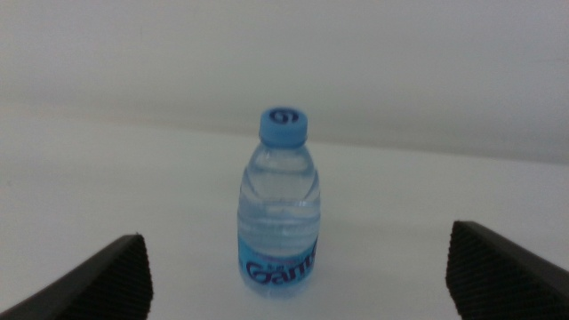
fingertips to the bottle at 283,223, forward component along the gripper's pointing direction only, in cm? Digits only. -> 14.7
